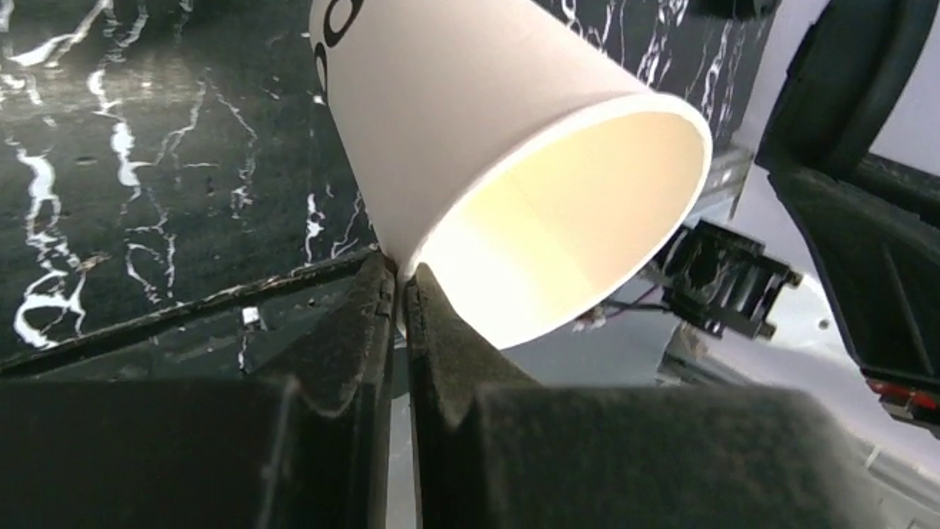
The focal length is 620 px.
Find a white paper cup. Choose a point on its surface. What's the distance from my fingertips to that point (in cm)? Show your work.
Where the fingertips would meet: pixel (399, 265), depth ~ 14.9 cm
White paper cup: pixel (452, 143), depth ~ 12.5 cm
Forward = object depth - fingertip depth = 12.5 - 14.9 = -2.4 cm
Right of the fingertips ~ 1.1 cm
Down from the fingertips ~ -2.7 cm
Straight-line distance = sqrt(forward**2 + right**2 + down**2) = sqrt((-2.4)**2 + 1.1**2 + (-2.7)**2) = 3.8 cm
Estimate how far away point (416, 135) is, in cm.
13.3
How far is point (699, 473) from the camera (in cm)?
3.0
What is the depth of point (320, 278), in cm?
36.4
